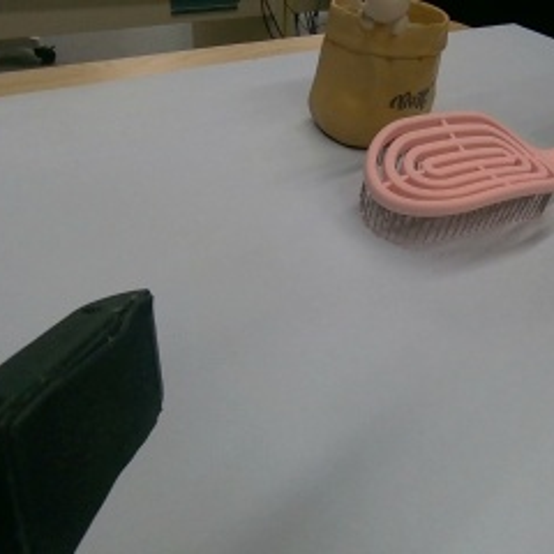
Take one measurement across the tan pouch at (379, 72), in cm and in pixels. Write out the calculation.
Physical size ≈ 7.5 cm
Edges: (320, 58), (435, 85)
Size in pixels = sqrt((435 - 320)^2 + (85 - 58)^2) = 118 px
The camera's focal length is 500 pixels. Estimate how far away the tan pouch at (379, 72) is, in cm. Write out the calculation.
Distance from the camera = focal length * physical size / size in pixels = 500 * 7.5 / 118 = 31.8 cm
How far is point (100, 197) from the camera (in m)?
0.255
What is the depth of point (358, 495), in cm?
15.6
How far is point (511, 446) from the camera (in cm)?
17.6
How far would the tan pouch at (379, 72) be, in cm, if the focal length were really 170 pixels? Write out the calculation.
Distance from the camera = focal length * physical size / size in pixels = 170 * 7.5 / 118 = 10.8 cm
